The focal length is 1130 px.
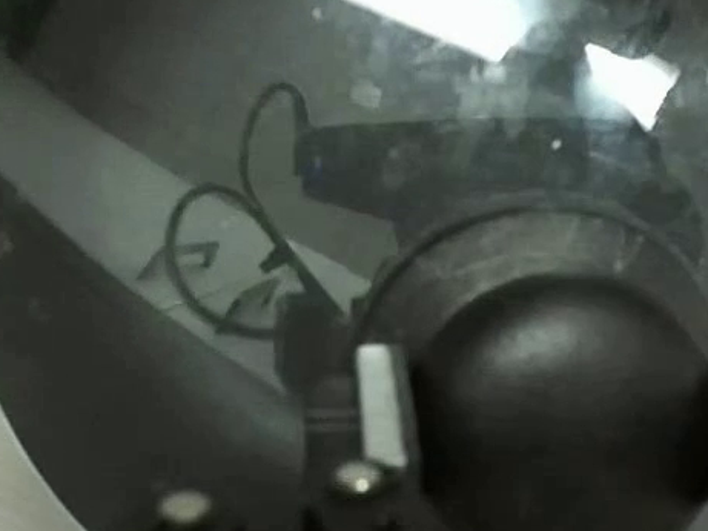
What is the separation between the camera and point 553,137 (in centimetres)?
20.0

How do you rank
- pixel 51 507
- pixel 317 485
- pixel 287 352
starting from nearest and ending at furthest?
pixel 317 485
pixel 287 352
pixel 51 507

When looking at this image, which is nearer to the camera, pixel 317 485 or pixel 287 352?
pixel 317 485

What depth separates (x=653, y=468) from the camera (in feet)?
0.51

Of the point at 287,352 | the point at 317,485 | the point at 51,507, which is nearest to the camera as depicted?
the point at 317,485

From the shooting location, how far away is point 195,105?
0.20 metres

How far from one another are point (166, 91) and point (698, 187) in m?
0.10

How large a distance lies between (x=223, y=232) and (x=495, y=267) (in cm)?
6.5

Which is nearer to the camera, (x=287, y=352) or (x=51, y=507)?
(x=287, y=352)

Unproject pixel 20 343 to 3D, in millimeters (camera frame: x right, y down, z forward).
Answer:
(-65, 15, 219)

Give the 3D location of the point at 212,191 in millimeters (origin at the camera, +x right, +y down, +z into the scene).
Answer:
(-26, -14, 211)

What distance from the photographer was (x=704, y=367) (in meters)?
0.16

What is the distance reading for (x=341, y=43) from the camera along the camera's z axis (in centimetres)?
20.1

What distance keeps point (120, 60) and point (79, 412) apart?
69 mm

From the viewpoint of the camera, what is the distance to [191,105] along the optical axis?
0.673 ft

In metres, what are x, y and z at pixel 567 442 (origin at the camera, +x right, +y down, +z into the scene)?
(0.029, 0.025, 0.155)

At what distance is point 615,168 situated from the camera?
20.1 centimetres

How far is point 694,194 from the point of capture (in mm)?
202

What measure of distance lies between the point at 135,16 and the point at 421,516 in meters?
0.12

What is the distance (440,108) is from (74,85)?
6.7 cm

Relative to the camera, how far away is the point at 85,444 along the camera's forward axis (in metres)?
0.22

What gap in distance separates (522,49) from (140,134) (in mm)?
71

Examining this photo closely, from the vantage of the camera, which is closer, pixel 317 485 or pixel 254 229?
pixel 317 485
